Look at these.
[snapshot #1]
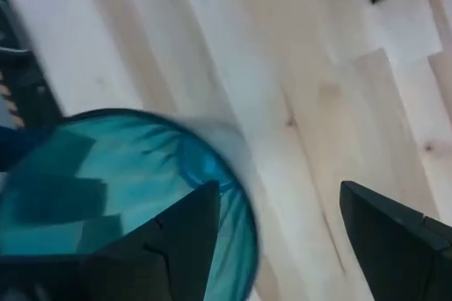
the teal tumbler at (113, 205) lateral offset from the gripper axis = Left 5.6 inches.
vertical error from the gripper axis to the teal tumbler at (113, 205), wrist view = Down 3.4 inches.
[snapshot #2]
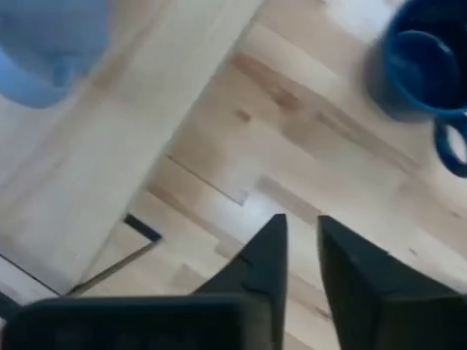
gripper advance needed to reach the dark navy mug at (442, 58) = 10.0 inches.
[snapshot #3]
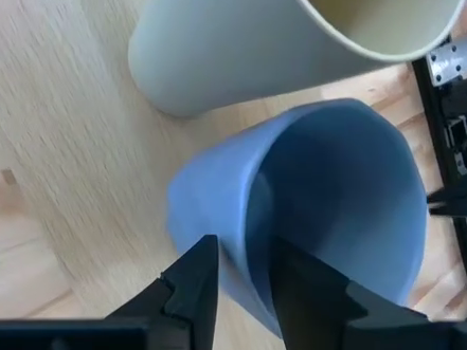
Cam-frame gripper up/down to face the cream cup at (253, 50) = Up.
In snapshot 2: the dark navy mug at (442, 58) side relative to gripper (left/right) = Right.
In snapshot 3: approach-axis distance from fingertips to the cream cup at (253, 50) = 0.2 inches.
